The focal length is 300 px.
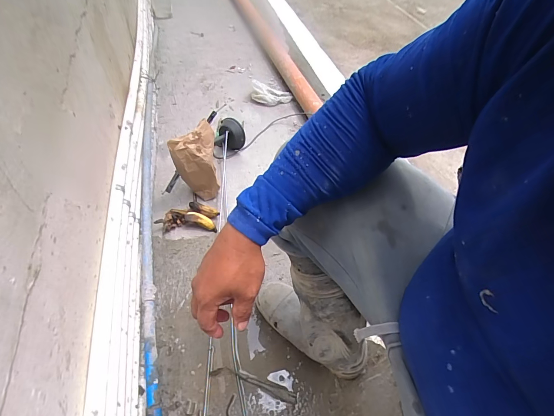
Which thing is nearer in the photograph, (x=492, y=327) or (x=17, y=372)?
(x=492, y=327)

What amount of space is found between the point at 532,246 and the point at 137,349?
63.9 cm

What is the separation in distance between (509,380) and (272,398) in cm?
55.5

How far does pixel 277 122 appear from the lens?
4.191 ft

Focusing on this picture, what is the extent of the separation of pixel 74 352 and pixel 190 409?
0.33 meters

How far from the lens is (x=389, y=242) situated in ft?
1.35

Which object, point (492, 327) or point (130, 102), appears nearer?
point (492, 327)

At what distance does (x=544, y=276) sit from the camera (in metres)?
0.19

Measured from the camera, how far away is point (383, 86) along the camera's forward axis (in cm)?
32.5

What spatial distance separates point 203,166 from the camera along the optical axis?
0.88 meters

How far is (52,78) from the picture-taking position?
44.2cm

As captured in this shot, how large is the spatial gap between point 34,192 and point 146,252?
1.097ft

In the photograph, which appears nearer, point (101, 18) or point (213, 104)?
point (101, 18)

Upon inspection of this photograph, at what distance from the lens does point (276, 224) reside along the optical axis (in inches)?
14.71

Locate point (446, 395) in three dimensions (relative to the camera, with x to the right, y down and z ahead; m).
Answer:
(0.147, 0.162, 0.263)

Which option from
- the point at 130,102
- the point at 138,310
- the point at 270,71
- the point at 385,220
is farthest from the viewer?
the point at 270,71

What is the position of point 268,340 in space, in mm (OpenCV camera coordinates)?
(-20, 314, 722)

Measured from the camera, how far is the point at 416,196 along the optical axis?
43.6cm

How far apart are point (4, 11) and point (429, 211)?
0.57m

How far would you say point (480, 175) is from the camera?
23.5cm

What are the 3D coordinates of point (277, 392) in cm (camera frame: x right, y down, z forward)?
(0.0, 39.9, 66.0)

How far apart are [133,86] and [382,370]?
3.337 ft

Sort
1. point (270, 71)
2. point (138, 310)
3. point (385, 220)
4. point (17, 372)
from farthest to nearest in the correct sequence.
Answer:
point (270, 71) → point (138, 310) → point (385, 220) → point (17, 372)
